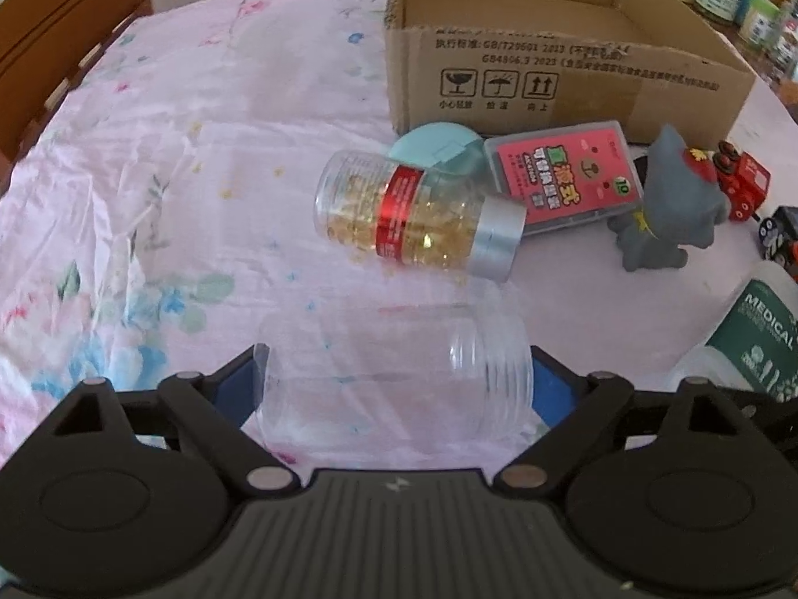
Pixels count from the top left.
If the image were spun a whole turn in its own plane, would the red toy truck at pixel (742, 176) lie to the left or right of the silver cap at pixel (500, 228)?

right

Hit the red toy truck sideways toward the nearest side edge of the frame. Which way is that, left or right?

right

